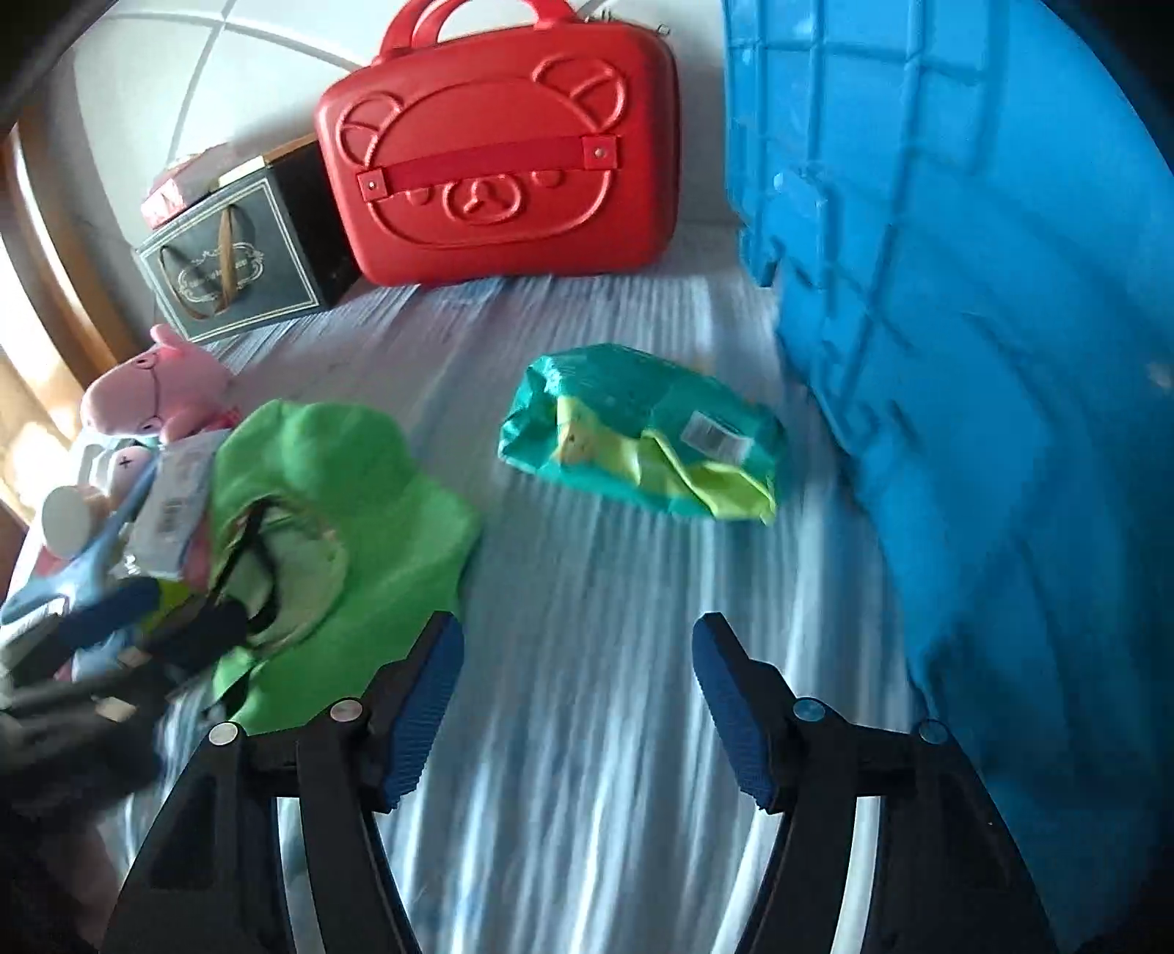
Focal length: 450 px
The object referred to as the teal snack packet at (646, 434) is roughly 5.4 inches long.
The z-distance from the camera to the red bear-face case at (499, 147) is 9.9 inches.
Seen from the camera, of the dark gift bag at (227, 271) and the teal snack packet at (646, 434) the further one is the dark gift bag.
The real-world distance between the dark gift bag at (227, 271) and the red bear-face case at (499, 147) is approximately 12.9 inches.
